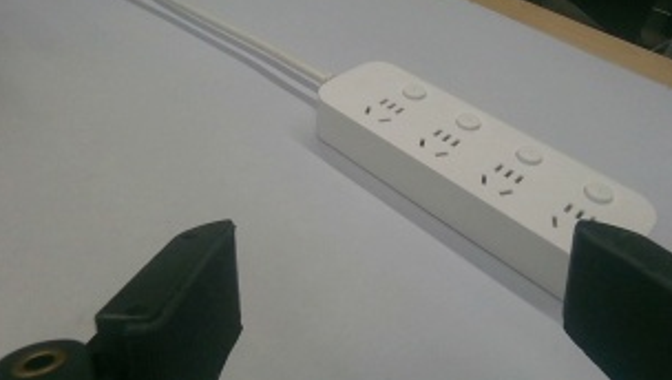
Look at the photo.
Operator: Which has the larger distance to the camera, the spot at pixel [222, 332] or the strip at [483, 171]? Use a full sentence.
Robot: Between the spot at pixel [222, 332] and the strip at [483, 171], the more distant from the lens is the strip at [483, 171].
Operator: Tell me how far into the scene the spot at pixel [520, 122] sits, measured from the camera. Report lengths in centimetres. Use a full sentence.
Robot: The estimated depth of the spot at pixel [520, 122] from the camera is 35.0 centimetres.
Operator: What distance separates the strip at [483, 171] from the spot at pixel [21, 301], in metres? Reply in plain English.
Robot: Straight-line distance, the strip at [483, 171] to the spot at pixel [21, 301]: 0.237 metres.
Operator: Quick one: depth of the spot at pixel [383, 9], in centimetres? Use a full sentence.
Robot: From where the picture was taken, the spot at pixel [383, 9] is about 47.0 centimetres away.
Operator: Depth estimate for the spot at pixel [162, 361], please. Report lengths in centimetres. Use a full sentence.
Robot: The camera sees the spot at pixel [162, 361] at a depth of 6.5 centimetres.
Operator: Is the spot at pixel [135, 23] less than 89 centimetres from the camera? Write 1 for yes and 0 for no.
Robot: 1
